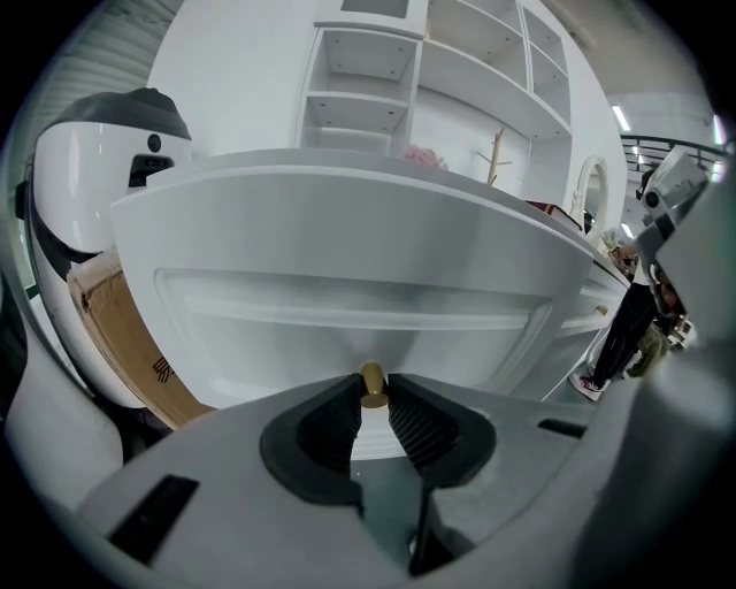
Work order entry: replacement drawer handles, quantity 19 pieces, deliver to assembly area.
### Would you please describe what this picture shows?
A wide-angle view from a robot's gripper shows black jaws at a white piece of furniture with shelves above it, with a cardboard box to the left and a person in dark trousers in the background to the right.

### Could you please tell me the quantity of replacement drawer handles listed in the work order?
19 pieces

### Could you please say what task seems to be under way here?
The robot seems to be gripping a knob on the white furniture, perhaps to open or close a drawer.

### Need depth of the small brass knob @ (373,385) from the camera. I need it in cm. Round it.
Looks like 10 cm.

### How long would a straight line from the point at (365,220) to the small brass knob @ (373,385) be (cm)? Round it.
My estimate is 10 cm.

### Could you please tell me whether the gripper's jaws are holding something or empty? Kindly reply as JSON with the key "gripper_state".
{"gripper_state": "holding something"}

